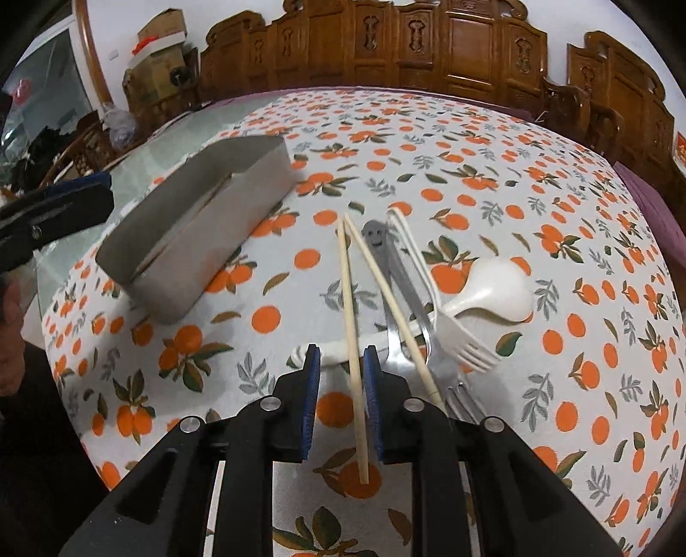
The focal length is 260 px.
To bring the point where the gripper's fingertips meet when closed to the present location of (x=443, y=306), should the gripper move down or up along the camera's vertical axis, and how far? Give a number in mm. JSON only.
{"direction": "up", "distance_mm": 26}

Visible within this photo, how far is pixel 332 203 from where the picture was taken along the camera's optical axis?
9.37 inches

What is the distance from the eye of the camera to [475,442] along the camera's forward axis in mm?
62

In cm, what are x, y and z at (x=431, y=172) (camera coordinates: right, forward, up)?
(9.9, 25.7, 12.7)

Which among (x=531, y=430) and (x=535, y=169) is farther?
(x=535, y=169)

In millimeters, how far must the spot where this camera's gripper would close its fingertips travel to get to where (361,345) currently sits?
26

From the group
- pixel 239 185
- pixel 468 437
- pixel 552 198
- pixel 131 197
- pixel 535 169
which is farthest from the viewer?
pixel 131 197

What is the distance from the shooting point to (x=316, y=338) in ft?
0.528

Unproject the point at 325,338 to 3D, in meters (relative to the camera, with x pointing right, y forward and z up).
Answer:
(-0.010, 0.160, -0.030)

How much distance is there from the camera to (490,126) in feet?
1.156

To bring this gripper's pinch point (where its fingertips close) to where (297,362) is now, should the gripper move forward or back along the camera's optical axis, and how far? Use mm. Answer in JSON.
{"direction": "forward", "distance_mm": 24}

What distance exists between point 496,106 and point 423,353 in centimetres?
114.2

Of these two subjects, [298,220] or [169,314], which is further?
[298,220]

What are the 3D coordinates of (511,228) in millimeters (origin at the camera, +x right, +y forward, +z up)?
(153, 199, 55)

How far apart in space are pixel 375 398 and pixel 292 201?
0.701 ft

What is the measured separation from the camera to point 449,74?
784mm

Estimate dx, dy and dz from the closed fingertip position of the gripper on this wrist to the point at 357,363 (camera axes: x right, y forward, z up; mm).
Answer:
(8, 15, -5)

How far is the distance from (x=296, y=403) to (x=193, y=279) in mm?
147

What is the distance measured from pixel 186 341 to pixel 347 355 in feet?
0.393

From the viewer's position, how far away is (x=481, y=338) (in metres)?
0.147

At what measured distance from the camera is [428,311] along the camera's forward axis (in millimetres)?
163

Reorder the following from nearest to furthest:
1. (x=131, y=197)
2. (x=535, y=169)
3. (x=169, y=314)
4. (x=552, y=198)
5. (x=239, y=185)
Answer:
(x=169, y=314) → (x=239, y=185) → (x=552, y=198) → (x=535, y=169) → (x=131, y=197)

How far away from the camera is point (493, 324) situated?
0.495 ft

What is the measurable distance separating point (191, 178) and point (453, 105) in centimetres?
52.1

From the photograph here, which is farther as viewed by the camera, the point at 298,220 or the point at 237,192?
the point at 298,220

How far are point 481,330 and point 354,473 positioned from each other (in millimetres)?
114

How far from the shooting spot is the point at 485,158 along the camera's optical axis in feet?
0.905
